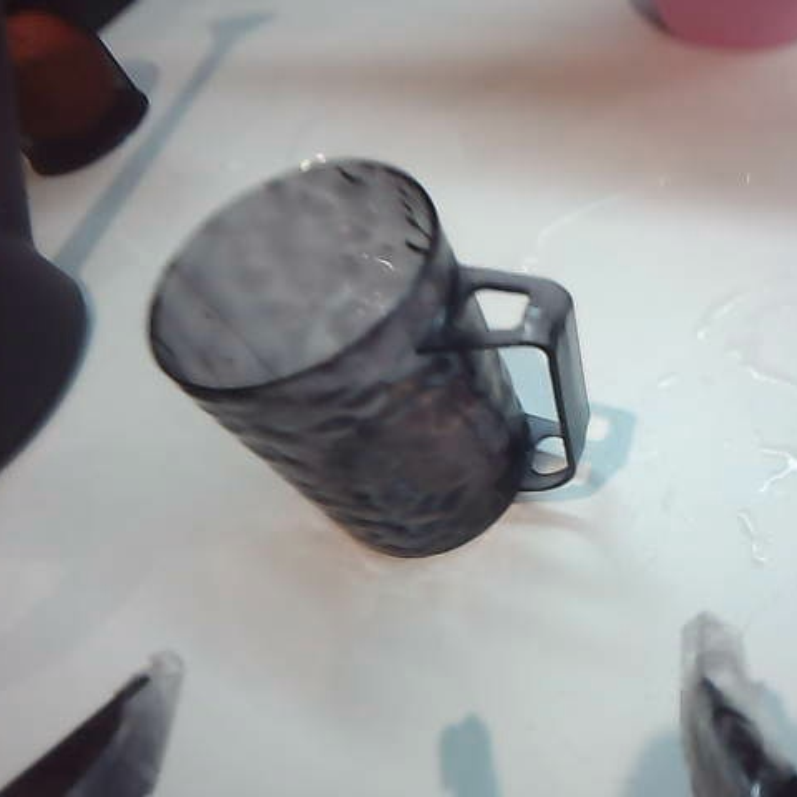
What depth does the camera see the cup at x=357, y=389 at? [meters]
0.167 meters.
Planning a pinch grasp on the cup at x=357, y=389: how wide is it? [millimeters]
69 millimeters.
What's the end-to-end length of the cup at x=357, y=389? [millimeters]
122 millimeters.
